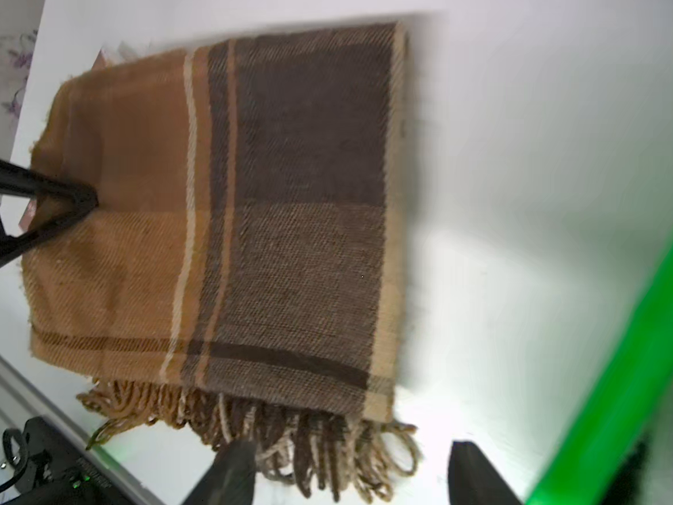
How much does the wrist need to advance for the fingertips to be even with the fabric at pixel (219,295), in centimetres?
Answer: 15.3 centimetres.
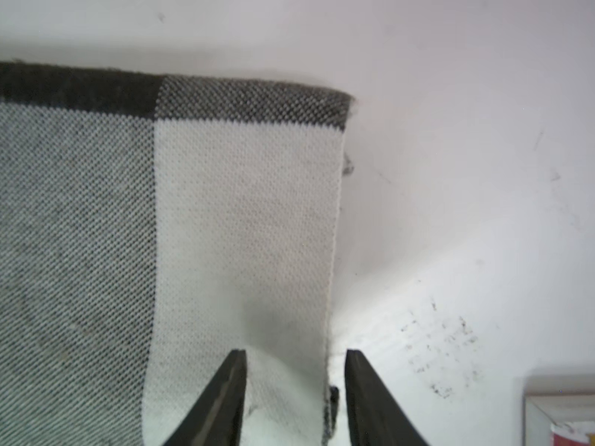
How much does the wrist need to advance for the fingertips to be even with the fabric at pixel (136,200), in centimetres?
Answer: 3.1 centimetres.
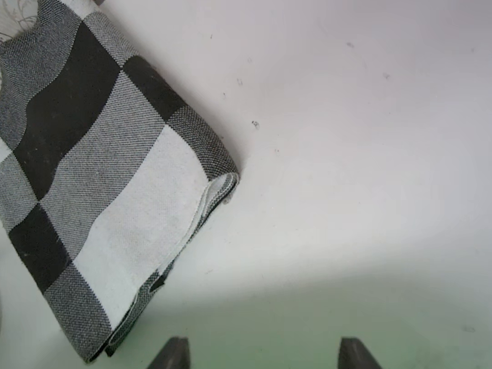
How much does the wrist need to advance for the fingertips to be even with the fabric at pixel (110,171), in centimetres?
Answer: 18.7 centimetres.
